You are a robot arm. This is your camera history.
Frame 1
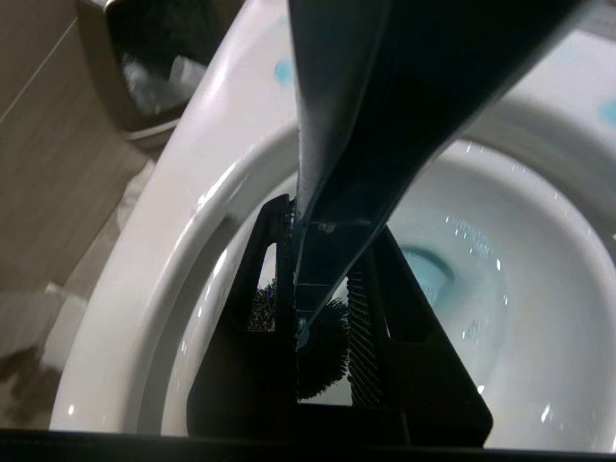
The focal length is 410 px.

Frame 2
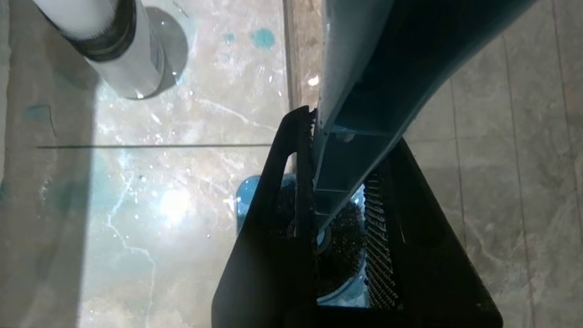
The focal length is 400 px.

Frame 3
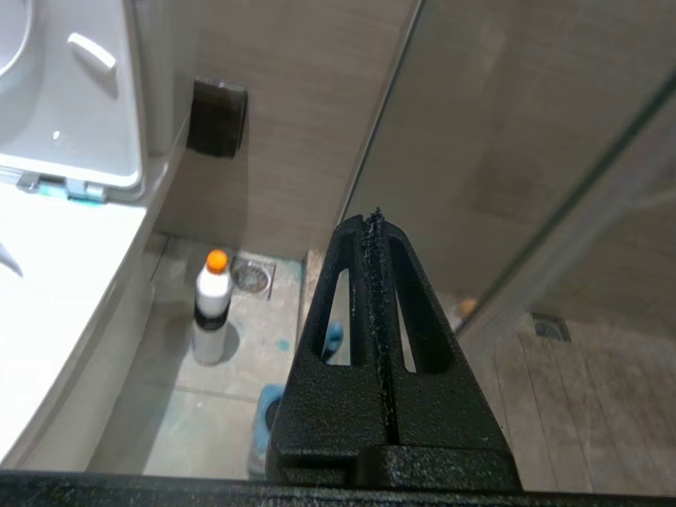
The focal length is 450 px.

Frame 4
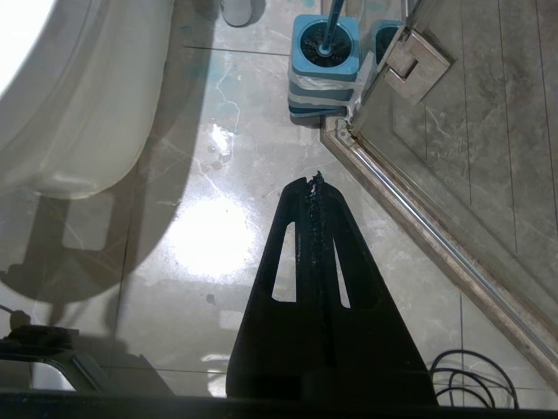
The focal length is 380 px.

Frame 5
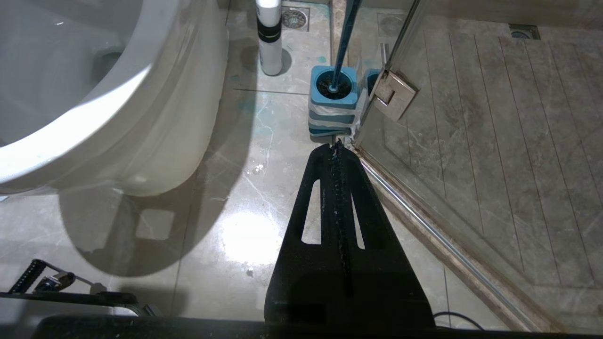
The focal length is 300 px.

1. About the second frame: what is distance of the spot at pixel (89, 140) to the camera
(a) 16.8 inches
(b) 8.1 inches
a
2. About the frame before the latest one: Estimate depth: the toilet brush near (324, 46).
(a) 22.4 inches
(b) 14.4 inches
a
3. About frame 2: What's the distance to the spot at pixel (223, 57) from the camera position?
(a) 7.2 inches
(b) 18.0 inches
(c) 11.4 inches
b
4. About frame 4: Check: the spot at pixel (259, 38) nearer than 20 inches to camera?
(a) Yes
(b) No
b
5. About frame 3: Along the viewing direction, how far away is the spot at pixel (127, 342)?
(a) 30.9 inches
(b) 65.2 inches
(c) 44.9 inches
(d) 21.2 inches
a
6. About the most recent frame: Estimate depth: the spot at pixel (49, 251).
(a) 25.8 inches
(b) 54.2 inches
a
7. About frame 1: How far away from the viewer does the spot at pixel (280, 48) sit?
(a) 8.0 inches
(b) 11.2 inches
b
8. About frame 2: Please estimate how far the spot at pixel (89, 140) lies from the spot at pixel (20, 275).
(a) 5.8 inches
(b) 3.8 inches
a
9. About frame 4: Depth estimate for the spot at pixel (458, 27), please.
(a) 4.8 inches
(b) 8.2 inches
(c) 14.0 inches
c
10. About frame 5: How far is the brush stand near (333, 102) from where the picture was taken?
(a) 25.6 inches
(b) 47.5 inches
a
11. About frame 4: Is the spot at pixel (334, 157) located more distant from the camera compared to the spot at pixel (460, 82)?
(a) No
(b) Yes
b
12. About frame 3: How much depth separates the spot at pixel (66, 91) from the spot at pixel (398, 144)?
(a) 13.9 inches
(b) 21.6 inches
a
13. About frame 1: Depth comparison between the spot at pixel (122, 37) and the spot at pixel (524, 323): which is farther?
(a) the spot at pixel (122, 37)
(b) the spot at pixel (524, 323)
a
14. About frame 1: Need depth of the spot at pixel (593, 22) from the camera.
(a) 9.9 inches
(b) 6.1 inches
a
